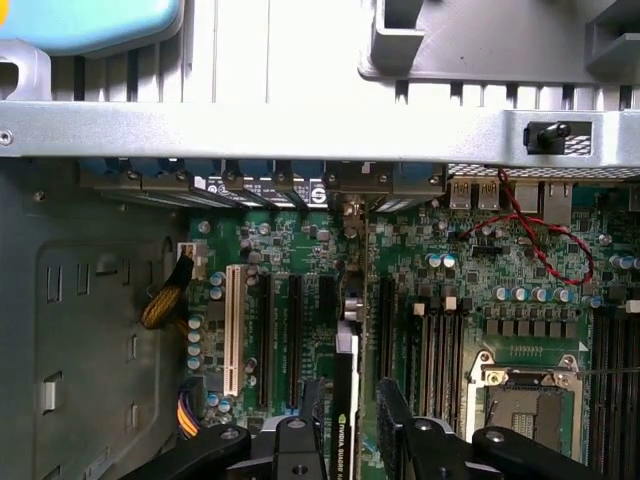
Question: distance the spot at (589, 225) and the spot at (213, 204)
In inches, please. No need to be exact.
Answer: 10 in

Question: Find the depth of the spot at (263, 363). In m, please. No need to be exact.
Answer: 0.26 m

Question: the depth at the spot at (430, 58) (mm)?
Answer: 280 mm

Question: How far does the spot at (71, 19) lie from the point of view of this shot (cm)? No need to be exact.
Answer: 26 cm

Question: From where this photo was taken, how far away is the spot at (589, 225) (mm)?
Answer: 262 mm

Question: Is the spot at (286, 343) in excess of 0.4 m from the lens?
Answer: nope

